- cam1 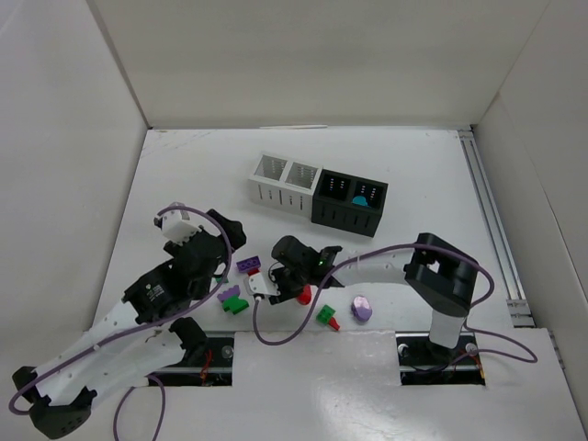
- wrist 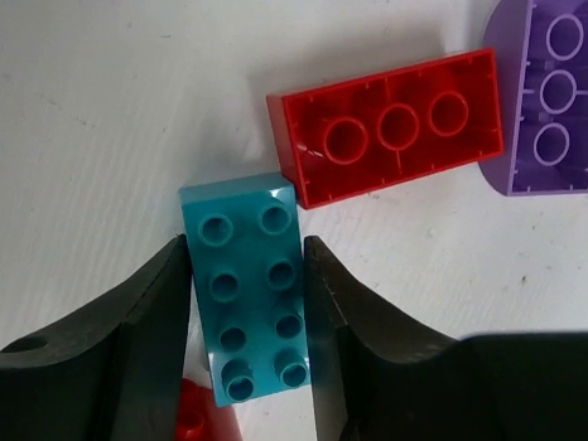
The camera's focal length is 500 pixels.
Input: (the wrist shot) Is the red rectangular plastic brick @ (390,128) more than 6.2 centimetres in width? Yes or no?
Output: No
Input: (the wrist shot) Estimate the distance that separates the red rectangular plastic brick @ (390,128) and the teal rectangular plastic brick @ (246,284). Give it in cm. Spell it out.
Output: Six centimetres
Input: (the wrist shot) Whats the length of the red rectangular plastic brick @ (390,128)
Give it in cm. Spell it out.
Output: Seven centimetres
